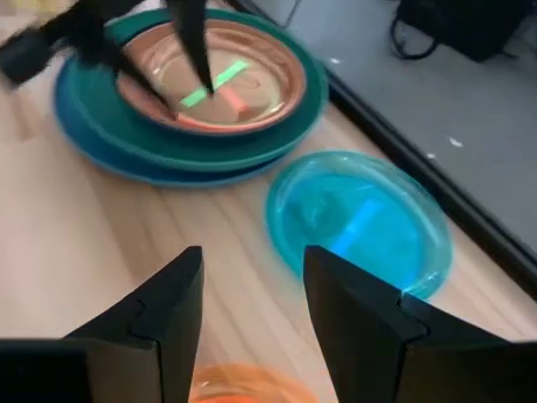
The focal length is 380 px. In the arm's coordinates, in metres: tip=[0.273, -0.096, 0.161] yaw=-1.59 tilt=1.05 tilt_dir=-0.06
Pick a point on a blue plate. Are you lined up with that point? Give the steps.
Blue plate: pixel (92, 147)
Going straight down, the gripper lands at: (217, 397)
Gap right in the image ≈ -0.114 m
Gap up in the image ≈ 0.186 m
Image right, in the arm's axes = (cos(yaw), sin(yaw)) = (cos(-1.59), sin(-1.59)) = (-0.019, -1.000)
Image up, in the arm's axes = (-sin(yaw), cos(yaw)) = (1.000, -0.019)
Move = gap right · image right + gap up · image up = -0.114 · (-0.019, -1.000) + 0.186 · (1.000, -0.019) = (0.188, 0.110) m
Target = tip + move = (0.273, -0.096) + (0.188, 0.110) = (0.461, 0.014) m
Length of the move = √(0.188² + 0.110²) = 0.218 m
Lined up (within 0.02 m)? 0.218 ≥ 0.02, so no
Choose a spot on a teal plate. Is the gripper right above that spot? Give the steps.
Teal plate: pixel (311, 95)
Going straight down, the gripper lands at: (217, 397)
Gap right in the image ≈ 0.088 m
Gap up in the image ≈ 0.267 m
Image right, in the arm's axes = (cos(yaw), sin(yaw)) = (cos(-1.59), sin(-1.59)) = (-0.019, -1.000)
Image up, in the arm's axes = (-sin(yaw), cos(yaw)) = (1.000, -0.019)
Move = gap right · image right + gap up · image up = 0.088 · (-0.019, -1.000) + 0.267 · (1.000, -0.019) = (0.265, -0.093) m
Target = tip + move = (0.273, -0.096) + (0.265, -0.093) = (0.538, -0.189) m
Length of the move = √(0.265² + (-0.093)²) = 0.281 m
Lined up (within 0.02 m)? 0.281 ≥ 0.02, so no
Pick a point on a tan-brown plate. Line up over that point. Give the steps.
Tan-brown plate: pixel (226, 67)
Going straight down, the gripper lands at: (217, 397)
Gap right in the image ≈ 0.002 m
Gap up in the image ≈ 0.314 m
Image right, in the arm's axes = (cos(yaw), sin(yaw)) = (cos(-1.59), sin(-1.59)) = (-0.019, -1.000)
Image up, in the arm's axes = (-sin(yaw), cos(yaw)) = (1.000, -0.019)
Move = gap right · image right + gap up · image up = 0.002 · (-0.019, -1.000) + 0.314 · (1.000, -0.019) = (0.314, -0.008) m
Target = tip + move = (0.273, -0.096) + (0.314, -0.008) = (0.587, -0.104) m
Length of the move = √(0.314² + (-0.008)²) = 0.314 m
Lined up before moving (within 0.02 m)? 0.314 ≥ 0.02, so no
